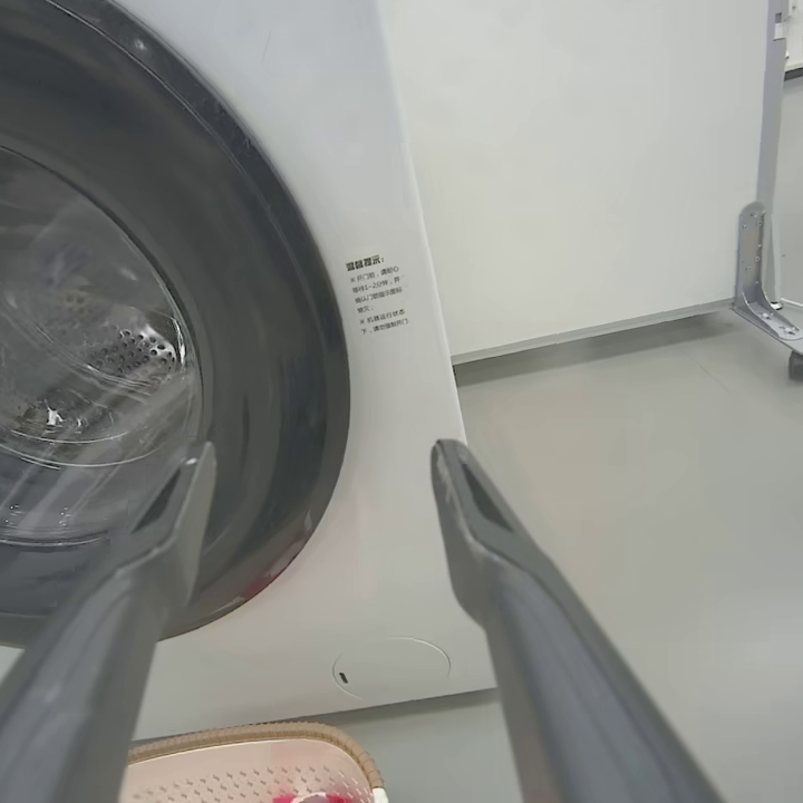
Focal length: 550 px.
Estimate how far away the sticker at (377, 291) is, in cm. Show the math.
Actual span ≈ 4.6 cm
Endpoints: (370, 255), (386, 329)
Span in pixels = sqrt((386 - 370)^2 + (329 - 255)^2) = 76 px
Distance from the camera = focal length * actual span / span in pixels = 550 * 4.6 / 76 = 33.3 cm
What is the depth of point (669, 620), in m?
0.607
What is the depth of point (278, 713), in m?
0.579
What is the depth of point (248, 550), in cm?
42.2
